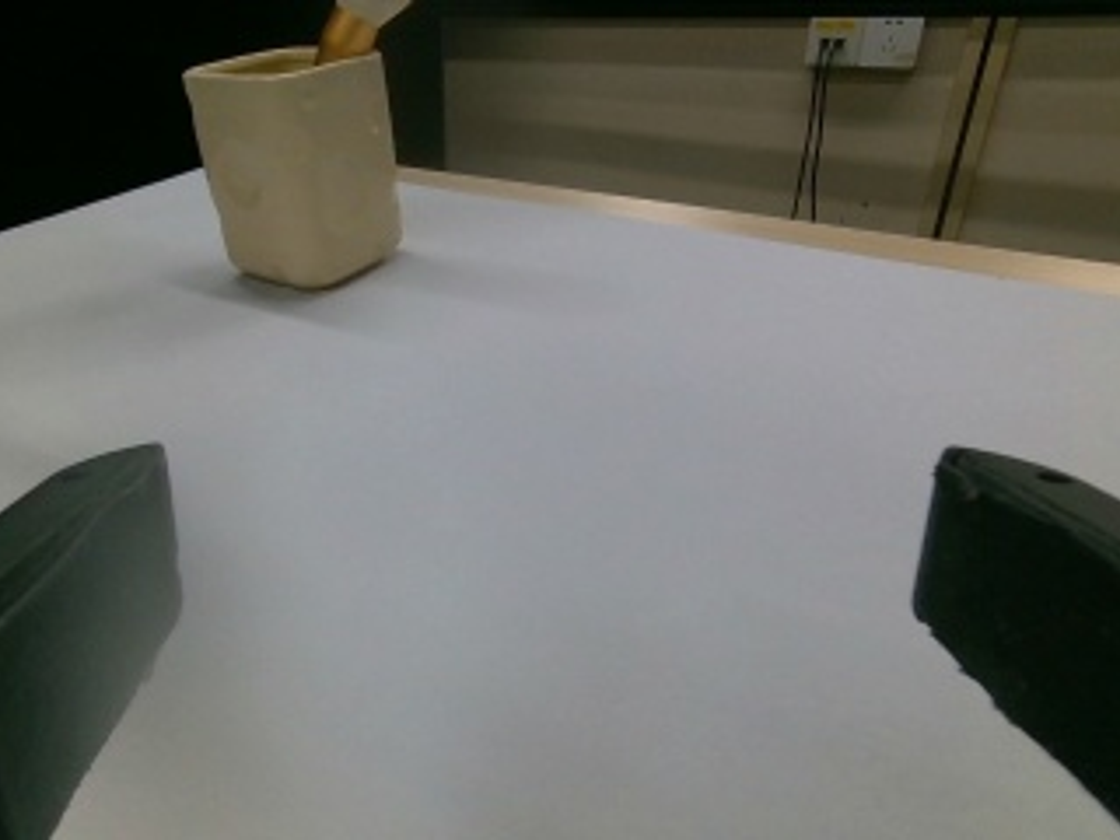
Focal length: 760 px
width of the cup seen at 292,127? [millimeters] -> About 94 millimeters.
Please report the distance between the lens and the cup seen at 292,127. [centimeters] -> About 35.5 centimeters.
